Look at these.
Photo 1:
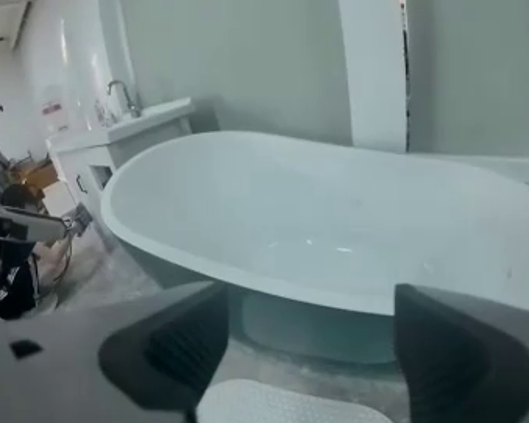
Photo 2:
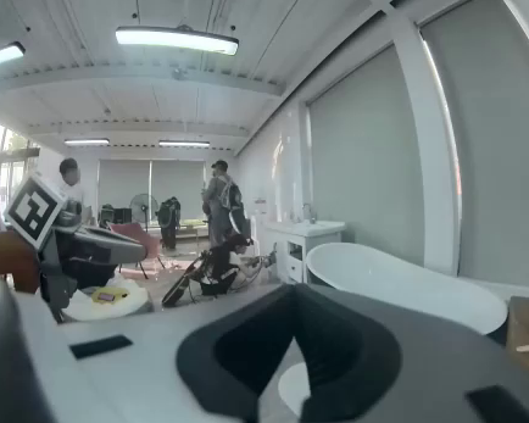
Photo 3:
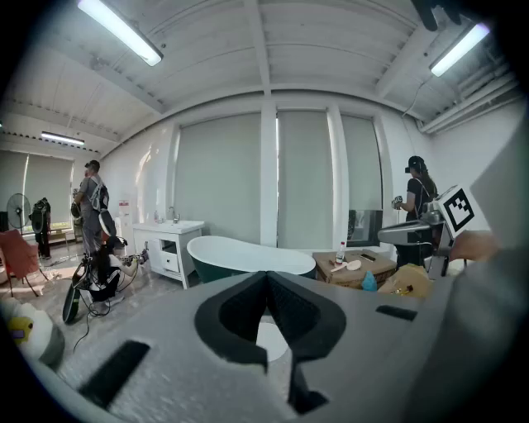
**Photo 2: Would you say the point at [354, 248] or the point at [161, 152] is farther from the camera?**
That would be the point at [161, 152].

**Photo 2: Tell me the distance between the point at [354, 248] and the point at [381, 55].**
Best guess: 1905 millimetres.

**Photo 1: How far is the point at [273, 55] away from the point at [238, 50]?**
Close to 207 millimetres.

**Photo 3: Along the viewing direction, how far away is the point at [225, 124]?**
Estimated at 1726 millimetres.

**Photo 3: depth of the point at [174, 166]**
Looks like 1846 millimetres.

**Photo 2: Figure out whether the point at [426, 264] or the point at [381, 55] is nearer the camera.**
The point at [426, 264] sits closer.

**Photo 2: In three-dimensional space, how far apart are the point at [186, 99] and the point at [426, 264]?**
It comes to 3886 millimetres.

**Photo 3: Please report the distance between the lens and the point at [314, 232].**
Estimated at 1669 millimetres.

